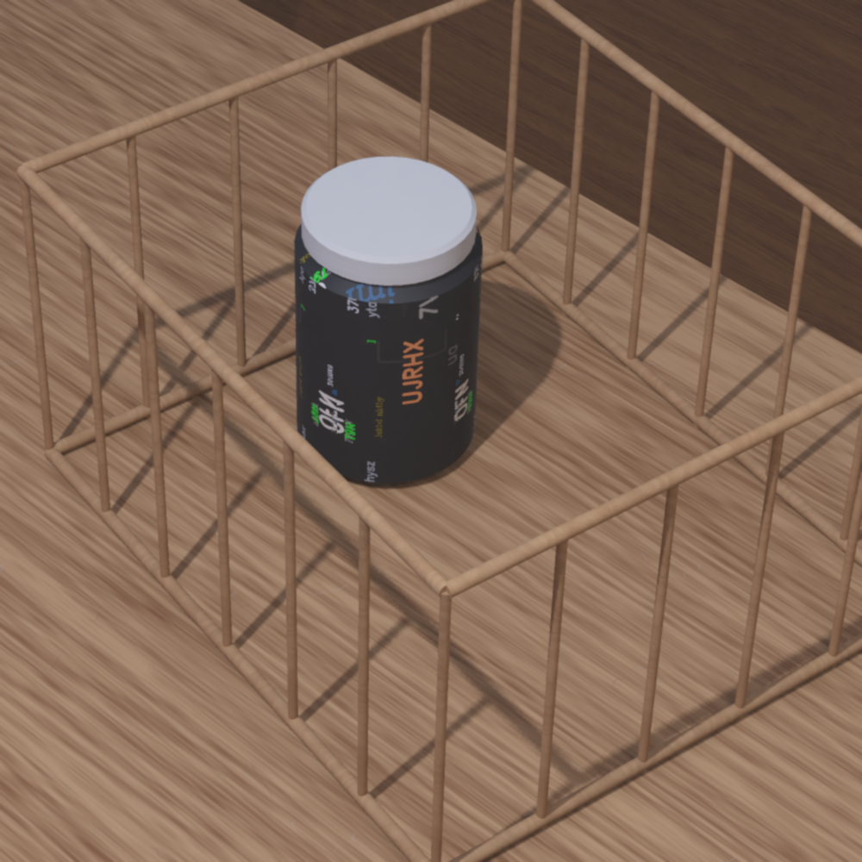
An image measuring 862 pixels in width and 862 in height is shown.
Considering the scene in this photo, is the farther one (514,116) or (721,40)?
(721,40)

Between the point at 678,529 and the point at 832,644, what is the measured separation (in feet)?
0.319

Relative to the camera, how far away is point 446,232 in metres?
1.101

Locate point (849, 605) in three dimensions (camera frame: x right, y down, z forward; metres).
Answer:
(0.173, 0.072, 1.124)

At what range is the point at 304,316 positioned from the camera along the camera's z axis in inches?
44.44

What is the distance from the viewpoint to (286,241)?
1.298 meters

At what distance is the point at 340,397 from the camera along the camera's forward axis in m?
1.138

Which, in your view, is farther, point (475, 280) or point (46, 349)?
point (46, 349)

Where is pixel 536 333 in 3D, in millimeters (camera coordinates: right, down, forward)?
(49, -45, 1251)

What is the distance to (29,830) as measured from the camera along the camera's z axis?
1.024 metres

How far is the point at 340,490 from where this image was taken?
0.940m

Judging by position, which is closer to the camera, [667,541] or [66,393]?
[667,541]

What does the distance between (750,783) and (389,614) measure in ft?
0.545

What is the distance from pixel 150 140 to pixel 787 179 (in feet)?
1.306

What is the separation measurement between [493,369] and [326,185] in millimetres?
149

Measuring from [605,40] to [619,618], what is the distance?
245mm

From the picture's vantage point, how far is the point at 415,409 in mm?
1139

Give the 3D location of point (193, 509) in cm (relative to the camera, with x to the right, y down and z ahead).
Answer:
(-10.1, 3.3, 115.8)

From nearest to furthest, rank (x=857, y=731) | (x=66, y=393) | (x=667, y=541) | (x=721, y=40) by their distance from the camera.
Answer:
(x=667, y=541) → (x=857, y=731) → (x=66, y=393) → (x=721, y=40)

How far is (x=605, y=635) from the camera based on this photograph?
3.633ft

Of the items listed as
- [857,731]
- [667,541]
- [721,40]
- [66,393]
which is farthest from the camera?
[721,40]

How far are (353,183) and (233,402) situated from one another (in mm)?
136

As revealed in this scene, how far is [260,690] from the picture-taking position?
1073 millimetres
